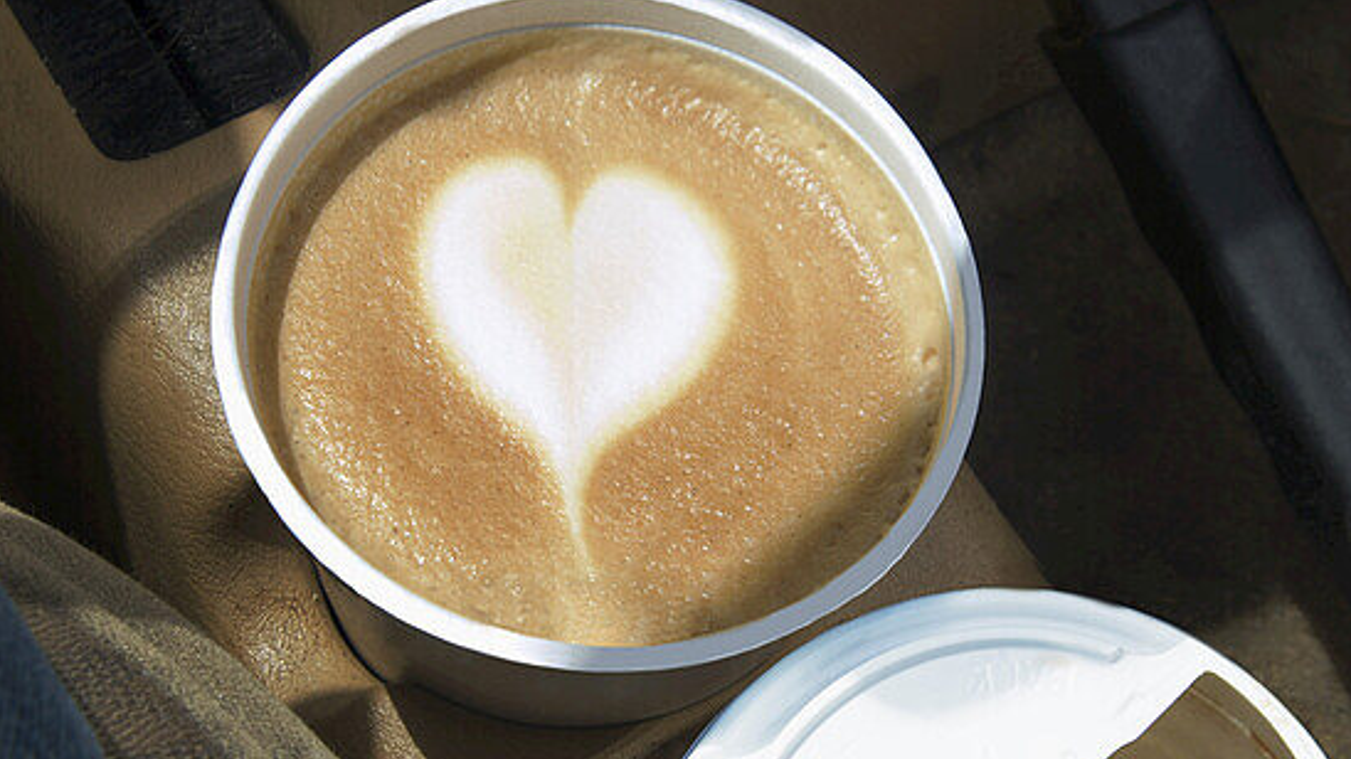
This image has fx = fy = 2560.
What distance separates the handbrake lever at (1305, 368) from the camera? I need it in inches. 15.0in.
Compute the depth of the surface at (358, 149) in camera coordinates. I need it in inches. 12.1in.
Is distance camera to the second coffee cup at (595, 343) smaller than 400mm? Yes.
